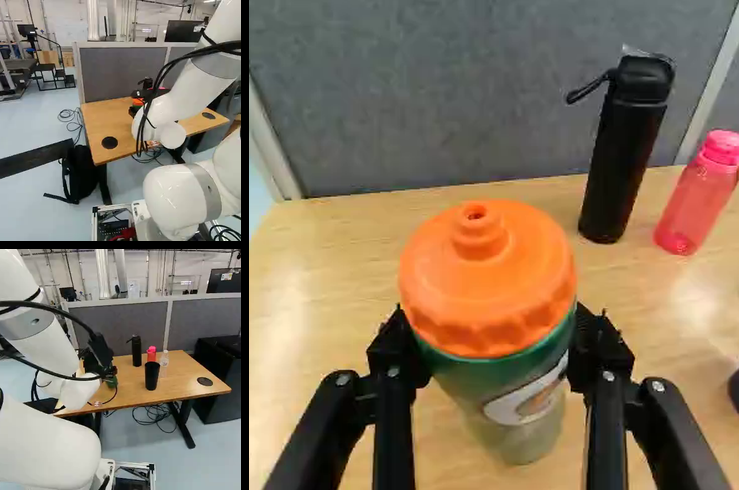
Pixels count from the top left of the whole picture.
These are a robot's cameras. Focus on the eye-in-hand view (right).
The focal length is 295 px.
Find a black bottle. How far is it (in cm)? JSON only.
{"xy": [627, 148], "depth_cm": 37.2}
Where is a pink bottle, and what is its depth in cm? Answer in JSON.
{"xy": [698, 194], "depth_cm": 39.4}
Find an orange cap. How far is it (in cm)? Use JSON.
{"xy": [485, 280], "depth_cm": 9.2}
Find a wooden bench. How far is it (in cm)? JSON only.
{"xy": [291, 347], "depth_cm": 31.9}
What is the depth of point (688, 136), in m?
0.688
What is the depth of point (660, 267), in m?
0.435
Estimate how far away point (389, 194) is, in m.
0.565
